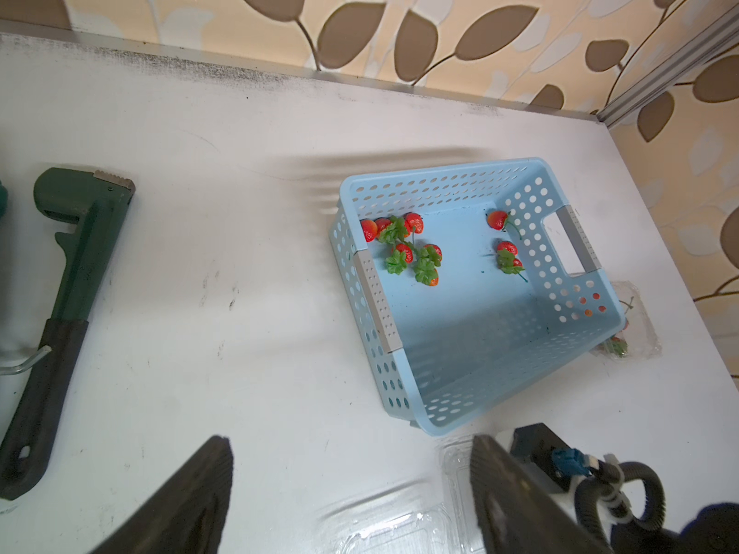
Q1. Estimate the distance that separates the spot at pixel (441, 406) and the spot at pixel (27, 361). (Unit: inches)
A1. About 12.3 in, straight-line.

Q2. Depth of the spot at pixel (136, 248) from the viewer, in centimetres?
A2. The depth is 26.1 cm.

